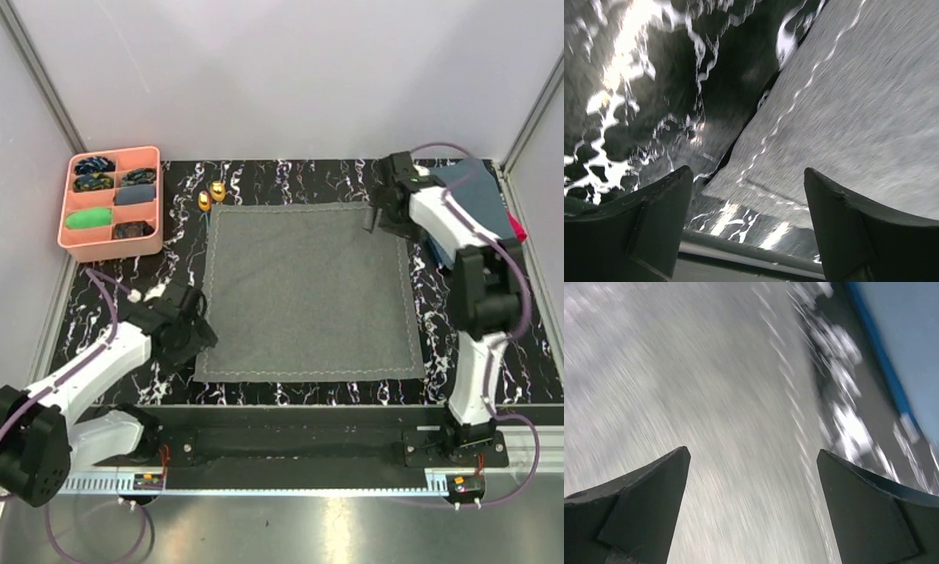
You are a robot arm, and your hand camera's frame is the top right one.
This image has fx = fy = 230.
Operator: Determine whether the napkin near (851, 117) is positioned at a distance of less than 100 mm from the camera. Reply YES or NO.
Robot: NO
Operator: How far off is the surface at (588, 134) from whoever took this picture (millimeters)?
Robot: 151 mm
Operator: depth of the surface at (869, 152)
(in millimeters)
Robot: 208 mm
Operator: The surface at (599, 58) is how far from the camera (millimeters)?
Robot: 130 mm
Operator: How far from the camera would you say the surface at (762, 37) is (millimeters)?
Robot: 141 mm
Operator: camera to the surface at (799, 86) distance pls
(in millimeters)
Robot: 162 mm
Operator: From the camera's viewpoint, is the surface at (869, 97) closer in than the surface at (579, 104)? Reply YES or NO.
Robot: NO
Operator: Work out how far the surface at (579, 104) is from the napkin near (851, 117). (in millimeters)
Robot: 193 mm
